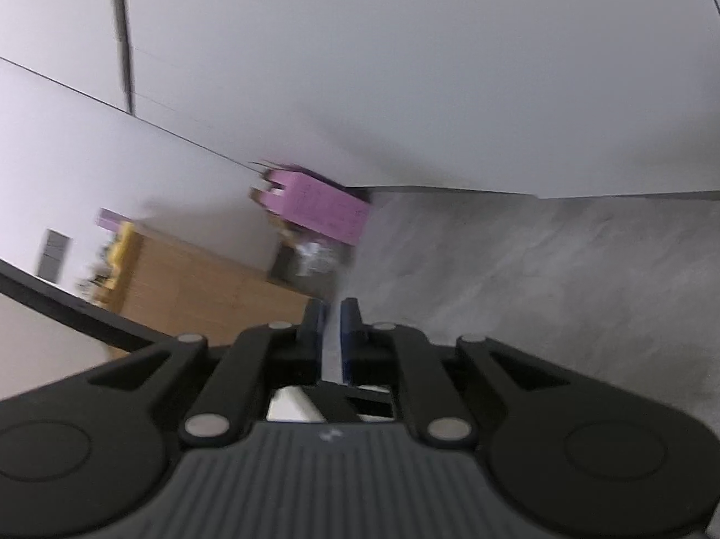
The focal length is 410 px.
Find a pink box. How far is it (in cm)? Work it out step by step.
Pixel: (308, 203)
Edge pixels: (274, 186), (362, 228)
Apparent span = sqrt((362 - 274)**2 + (228 - 186)**2) = 98 px
Physical span ~ 28.9 cm
Distance = focal length * physical span / apparent span = 410 * 28.9 / 98 = 120.9 cm
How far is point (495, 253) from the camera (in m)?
0.76
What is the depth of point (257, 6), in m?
0.40
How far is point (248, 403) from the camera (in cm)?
6.3
